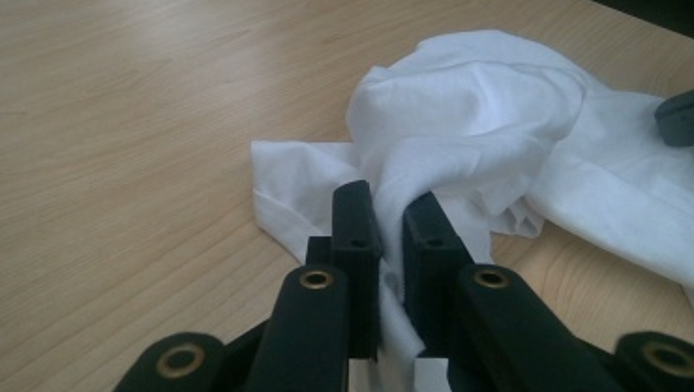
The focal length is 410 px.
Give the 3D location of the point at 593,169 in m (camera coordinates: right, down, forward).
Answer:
(0.126, -0.013, 0.209)

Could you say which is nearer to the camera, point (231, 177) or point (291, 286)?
point (291, 286)

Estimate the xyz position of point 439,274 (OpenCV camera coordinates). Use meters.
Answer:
(0.018, 0.015, 0.080)

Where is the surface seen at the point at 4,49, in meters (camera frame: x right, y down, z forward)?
(-0.255, -0.109, 0.294)

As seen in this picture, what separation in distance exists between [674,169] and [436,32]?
206mm

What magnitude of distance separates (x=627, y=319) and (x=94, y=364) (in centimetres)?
23.5

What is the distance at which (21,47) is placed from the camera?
0.972 feet

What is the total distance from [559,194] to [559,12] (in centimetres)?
28.4

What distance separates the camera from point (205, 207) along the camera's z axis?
8.45 inches

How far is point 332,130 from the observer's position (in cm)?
26.2

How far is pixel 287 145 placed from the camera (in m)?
0.217

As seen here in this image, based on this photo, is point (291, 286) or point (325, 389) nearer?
point (325, 389)

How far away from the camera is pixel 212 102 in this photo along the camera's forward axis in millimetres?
271

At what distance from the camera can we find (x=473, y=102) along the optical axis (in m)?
0.183

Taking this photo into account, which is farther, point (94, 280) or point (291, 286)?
point (94, 280)

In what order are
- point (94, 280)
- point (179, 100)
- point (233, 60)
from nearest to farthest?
point (94, 280) < point (179, 100) < point (233, 60)

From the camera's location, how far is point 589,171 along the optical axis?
208 millimetres

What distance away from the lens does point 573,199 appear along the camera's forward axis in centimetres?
20.1

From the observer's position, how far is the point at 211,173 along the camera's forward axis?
9.07 inches

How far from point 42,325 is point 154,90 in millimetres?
165

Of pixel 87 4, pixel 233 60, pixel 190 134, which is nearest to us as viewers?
pixel 190 134

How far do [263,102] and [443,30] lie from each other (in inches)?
7.19

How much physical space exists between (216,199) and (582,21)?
380mm
